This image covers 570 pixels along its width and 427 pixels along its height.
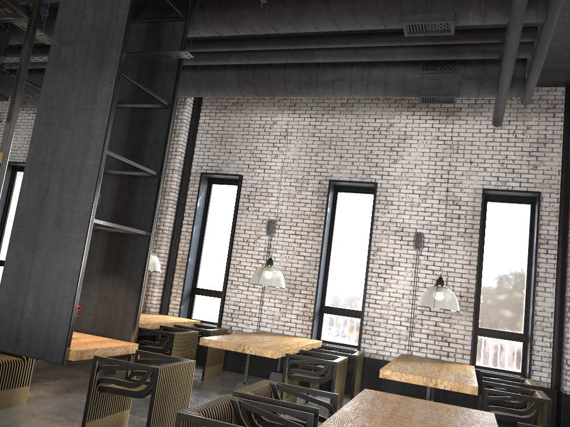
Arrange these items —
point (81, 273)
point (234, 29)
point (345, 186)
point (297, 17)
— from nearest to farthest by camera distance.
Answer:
point (81, 273)
point (297, 17)
point (234, 29)
point (345, 186)

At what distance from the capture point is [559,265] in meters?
7.45

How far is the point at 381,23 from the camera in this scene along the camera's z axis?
17.6 ft

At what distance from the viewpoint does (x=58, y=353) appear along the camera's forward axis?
437 centimetres

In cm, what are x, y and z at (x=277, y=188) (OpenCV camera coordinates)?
(-12, -44, 905)

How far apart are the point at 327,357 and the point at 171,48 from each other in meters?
4.20

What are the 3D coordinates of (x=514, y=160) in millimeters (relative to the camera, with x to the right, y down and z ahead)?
(3477, -803, 7895)

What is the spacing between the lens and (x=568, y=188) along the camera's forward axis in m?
7.53

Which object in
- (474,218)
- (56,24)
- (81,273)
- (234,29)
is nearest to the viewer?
(81,273)

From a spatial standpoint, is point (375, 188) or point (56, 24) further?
point (375, 188)

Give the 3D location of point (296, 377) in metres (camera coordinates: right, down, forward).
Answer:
(0.14, 1.97, 6.28)

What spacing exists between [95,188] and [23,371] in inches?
85.1

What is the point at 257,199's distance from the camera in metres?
9.13

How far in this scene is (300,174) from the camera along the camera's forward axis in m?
8.96

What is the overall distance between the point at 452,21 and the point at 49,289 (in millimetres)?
4456

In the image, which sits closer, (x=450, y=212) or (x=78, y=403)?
(x=78, y=403)

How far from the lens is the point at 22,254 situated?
467 cm

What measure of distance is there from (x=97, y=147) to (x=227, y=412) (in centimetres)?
257

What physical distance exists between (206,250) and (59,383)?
377 cm

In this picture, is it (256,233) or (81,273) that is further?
(256,233)

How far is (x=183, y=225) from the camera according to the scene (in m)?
9.52

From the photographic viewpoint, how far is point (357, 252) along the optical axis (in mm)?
8721

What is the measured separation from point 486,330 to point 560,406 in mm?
1376
